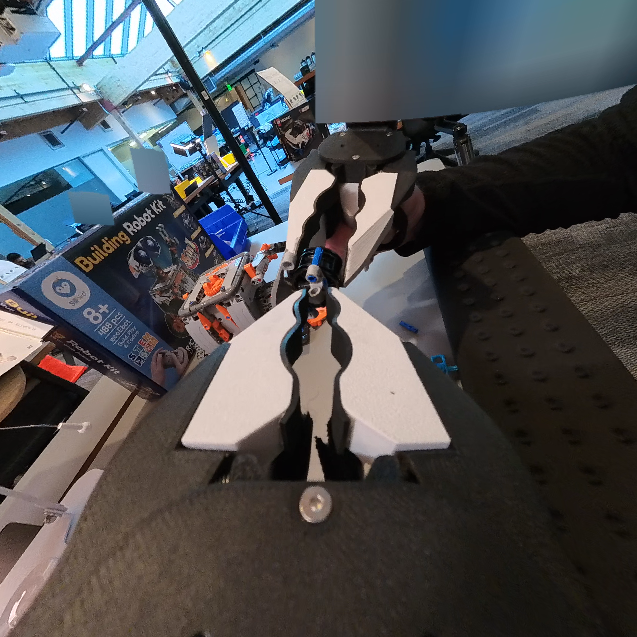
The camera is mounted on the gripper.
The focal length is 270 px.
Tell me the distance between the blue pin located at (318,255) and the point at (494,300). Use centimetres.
19.3 centimetres.
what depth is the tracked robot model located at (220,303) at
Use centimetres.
31.5 centimetres.
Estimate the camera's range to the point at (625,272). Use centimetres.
99.8 centimetres.
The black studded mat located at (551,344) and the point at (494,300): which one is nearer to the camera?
The black studded mat located at (551,344).
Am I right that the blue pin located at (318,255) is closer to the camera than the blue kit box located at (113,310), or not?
Yes.
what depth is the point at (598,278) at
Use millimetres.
1027 millimetres.
